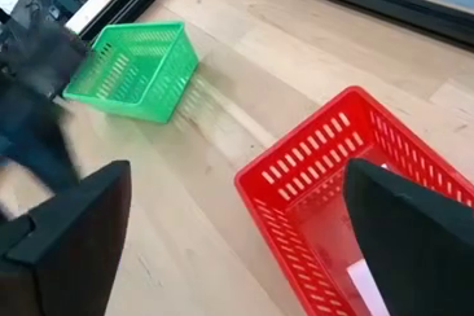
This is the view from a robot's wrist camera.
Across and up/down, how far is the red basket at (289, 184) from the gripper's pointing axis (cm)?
It's 5.5cm to the right and 11.3cm down in the gripper's frame.
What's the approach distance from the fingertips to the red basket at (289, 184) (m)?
0.187m along the approach axis.
